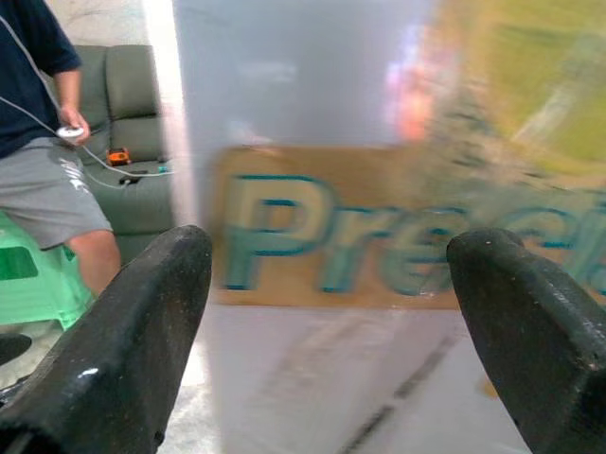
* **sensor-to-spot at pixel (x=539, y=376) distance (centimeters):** 6.8
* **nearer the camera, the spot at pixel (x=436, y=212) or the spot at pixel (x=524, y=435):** spot at pixel (x=524, y=435)
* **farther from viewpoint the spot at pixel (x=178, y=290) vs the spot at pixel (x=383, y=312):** spot at pixel (x=383, y=312)
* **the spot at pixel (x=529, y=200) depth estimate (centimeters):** 10.6
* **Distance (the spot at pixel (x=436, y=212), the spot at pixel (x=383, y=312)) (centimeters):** 3.7
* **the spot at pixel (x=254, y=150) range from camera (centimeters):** 10.0
